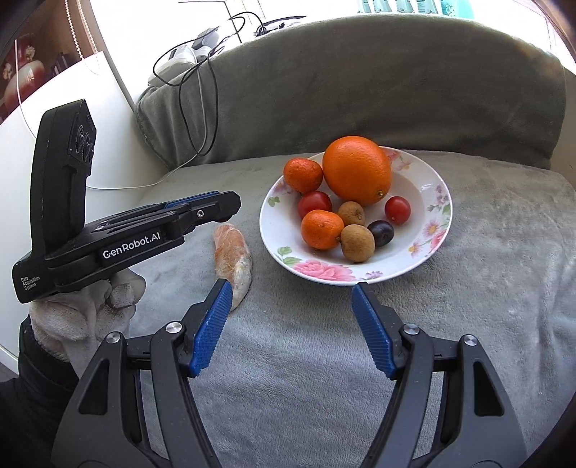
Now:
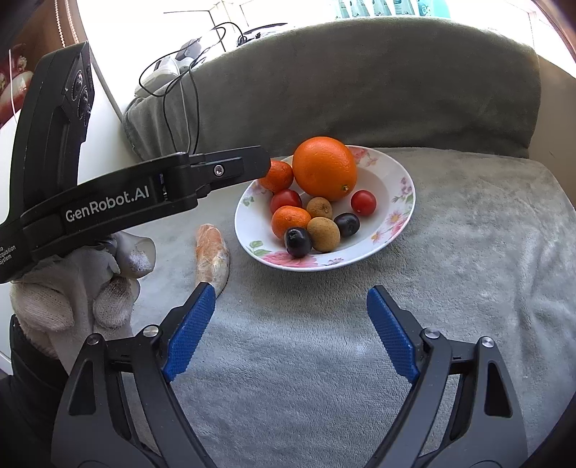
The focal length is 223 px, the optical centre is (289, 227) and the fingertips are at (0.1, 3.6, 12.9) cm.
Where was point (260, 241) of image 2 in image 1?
[289, 247]
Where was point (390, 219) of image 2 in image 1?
[426, 230]
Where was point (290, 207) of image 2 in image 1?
[322, 211]
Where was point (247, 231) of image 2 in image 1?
[273, 235]
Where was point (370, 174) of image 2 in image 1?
[403, 179]
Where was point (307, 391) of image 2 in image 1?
[337, 409]
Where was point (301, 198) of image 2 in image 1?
[331, 201]
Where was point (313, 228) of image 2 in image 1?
[349, 236]
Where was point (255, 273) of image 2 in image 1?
[281, 281]
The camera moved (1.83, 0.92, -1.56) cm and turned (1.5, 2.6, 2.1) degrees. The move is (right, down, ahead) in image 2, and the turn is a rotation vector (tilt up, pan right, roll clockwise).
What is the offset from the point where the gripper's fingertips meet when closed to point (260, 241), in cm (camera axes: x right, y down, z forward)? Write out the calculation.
Same point in image 1: (289, 247)
Lens distortion: small
Without the rotation = (289, 247) rotated by (-1.5, -2.6, -2.1) degrees = (280, 253)
Disparity in x = 280 − 260 = 20 px
Pixels from centre = 280 − 289 = -9 px
Depth = (focal length × move right − pixels from centre × move ahead) ÷ disparity = (223 × 1.83 − (-9) × (-1.56)) ÷ 20 = (408.09 − 14.04) ÷ 20 = 394.05 ÷ 20 = 19.7 cm
Right of the camera = (x − centre x) × depth ÷ focal length = (260 − 289) × 19.7 ÷ 223 = -2.6 cm
Down from the camera = (y − centre y) × depth ÷ focal length = (241 − 227) × 19.7 ÷ 223 = 1.2 cm
From the fingertips = (right, down, depth) − fingertips = (-2.6, 1.2, 19.7) − (0.1, 3.6, 12.9) = (-2.7, -2.4, 6.8) cm
Between the fingers? no
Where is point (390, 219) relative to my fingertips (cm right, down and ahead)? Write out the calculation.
Same point in image 1: (426, 230)
Lens distortion: too large to triangulate
Depth by eye ≈ 17.5 cm
Right of the camera ≈ 8.6 cm
Down from the camera ≈ -0.7 cm
From the fingertips = (right, down, depth) − fingertips = (8.6, -0.7, 17.5) − (0.1, 3.6, 12.9) = (8.5, -4.3, 4.6) cm
Between the fingers? no
